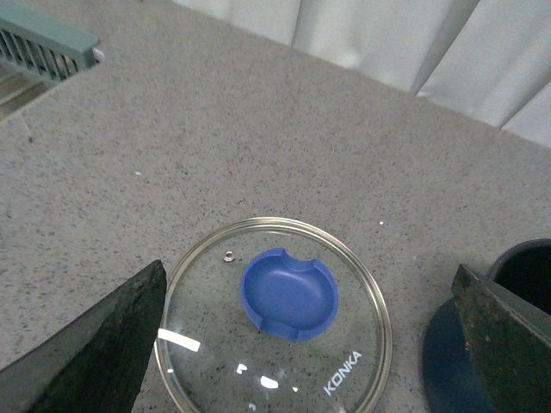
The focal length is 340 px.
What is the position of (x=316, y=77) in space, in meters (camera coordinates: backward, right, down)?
(-0.462, 0.055, -0.181)

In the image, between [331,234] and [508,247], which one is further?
[508,247]

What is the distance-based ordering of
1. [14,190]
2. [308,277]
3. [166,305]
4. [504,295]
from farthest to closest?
[14,190] → [166,305] → [308,277] → [504,295]

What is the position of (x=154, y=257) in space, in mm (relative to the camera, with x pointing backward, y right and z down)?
(-262, -92, 35)

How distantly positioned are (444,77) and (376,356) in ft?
1.232

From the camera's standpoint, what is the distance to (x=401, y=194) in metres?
0.354

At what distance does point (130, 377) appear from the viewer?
0.081 meters

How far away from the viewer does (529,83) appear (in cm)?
42.5

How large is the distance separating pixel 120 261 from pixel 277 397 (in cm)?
14.7

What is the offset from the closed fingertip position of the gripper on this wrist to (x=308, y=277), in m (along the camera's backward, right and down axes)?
(-0.114, 0.011, 0.023)

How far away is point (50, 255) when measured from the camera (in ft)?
0.814

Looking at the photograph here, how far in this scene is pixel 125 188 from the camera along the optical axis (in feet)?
0.975

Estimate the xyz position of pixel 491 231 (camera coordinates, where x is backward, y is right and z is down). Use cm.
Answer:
(-34.6, 21.9, 1.9)

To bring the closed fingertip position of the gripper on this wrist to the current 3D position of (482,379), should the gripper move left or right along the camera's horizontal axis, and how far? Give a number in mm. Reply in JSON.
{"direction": "right", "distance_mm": 44}

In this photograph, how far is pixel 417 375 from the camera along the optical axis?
0.243 metres

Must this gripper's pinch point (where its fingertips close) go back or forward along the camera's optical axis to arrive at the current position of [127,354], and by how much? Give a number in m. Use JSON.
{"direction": "back", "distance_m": 0.023}

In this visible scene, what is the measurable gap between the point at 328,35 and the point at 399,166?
0.740 ft

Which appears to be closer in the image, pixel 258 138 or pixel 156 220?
pixel 156 220

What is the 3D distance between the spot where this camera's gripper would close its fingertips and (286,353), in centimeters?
15.2

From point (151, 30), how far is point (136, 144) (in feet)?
0.747

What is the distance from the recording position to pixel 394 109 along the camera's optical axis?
449mm

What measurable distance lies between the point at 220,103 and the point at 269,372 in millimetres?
290

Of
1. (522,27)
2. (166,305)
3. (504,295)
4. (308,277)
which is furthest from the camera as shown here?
(522,27)

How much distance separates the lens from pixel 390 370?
242mm

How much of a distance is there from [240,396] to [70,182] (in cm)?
22.1

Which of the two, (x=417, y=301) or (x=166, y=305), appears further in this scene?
(x=417, y=301)

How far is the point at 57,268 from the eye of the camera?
244 mm
